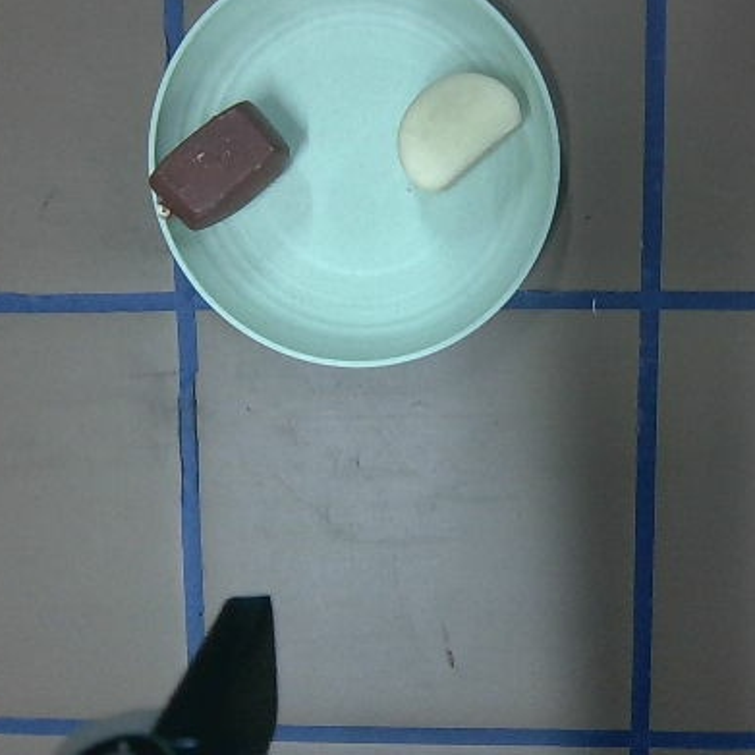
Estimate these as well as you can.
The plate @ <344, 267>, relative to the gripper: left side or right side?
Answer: left
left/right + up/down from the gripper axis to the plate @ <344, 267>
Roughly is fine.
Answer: left 8 centimetres; up 4 centimetres
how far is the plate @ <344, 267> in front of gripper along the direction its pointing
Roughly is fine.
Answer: 30 centimetres
